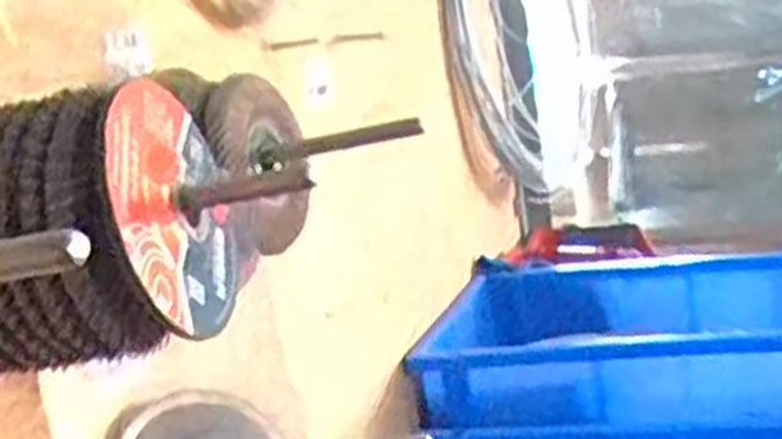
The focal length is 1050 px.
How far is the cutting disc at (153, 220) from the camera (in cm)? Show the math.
Opposite edges: (141, 78), (196, 341)
Actual size ≈ 10.3 cm
Apparent size = √((196 − 141)² + (341 − 78)²) = 269 px
Distance from the camera = focal length × actual size ÷ apparent size = 1050 × 10.3 ÷ 269 = 40.2 cm
